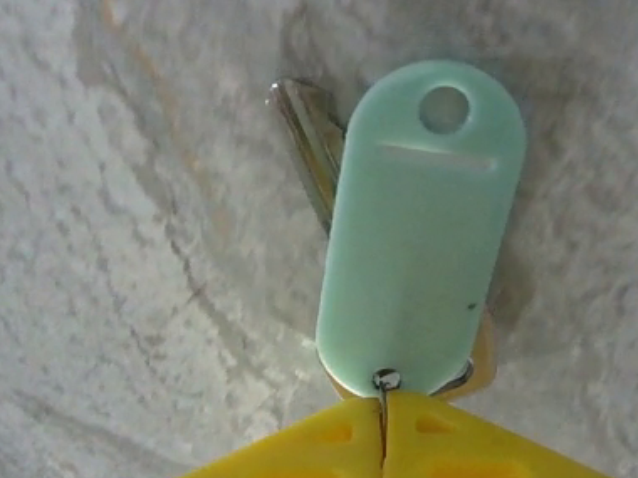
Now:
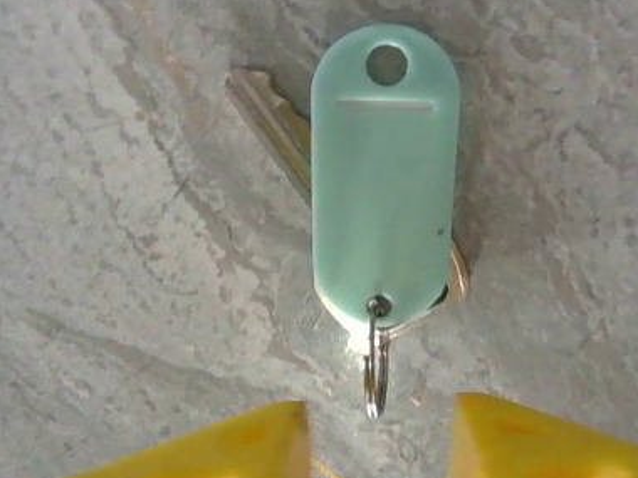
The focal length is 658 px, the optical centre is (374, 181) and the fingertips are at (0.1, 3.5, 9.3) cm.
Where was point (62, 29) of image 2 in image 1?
[78, 120]
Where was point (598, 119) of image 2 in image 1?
out of view
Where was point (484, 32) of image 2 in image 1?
[555, 177]
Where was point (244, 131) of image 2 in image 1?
[270, 248]
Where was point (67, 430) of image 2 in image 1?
out of view
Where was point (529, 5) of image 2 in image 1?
[611, 156]
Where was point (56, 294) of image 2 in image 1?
[47, 379]
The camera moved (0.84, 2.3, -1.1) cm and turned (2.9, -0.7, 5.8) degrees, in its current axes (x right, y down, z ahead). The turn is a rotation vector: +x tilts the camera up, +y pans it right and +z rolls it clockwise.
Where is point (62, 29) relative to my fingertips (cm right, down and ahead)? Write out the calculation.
Same point in image 1: (78, 120)
Lens distortion: small
Corrected for the turn = (78, 120) rotated by (-2.9, 0.7, -5.8) degrees = (85, 183)
Parallax in y = 183 - 29 = 154 px
Pixels from centre = 183 - 181 = 2 px
Depth = (focal length * move down - pixels from centre * move ahead) / parallax = (658 * 2.3 - 2 * (-1.1)) / 154 = (1513.4 - (-2.2)) / 154 = 1515.6 / 154 = 9.8 cm
Right of the camera = (x - centre x) * depth / focal length = (62 - 374) * 9.8 / 658 = -4.6 cm
Down from the camera = (y - centre y) * depth / focal length = (29 - 181) * 9.8 / 658 = -2.3 cm
From the fingertips = (right, down, depth) - fingertips = (-4.6, -2.3, 9.8) - (0.1, 3.5, 9.3) = (-4.7, -5.8, 0.5) cm
Between the fingers? no
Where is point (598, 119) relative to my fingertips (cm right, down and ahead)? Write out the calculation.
Same point in image 1: out of view, so can't triangulate
Depth: about 9.9 cm
Right of the camera = (x - centre x) * depth / focal length = (598 - 374) * 9.9 / 658 = 3.4 cm
Down from the camera = (y - centre y) * depth / focal length = (119 - 181) * 9.9 / 658 = -0.9 cm
From the fingertips = (right, down, depth) - fingertips = (3.4, -0.9, 9.9) - (0.1, 3.5, 9.3) = (3.3, -4.4, 0.6) cm
Between the fingers? no
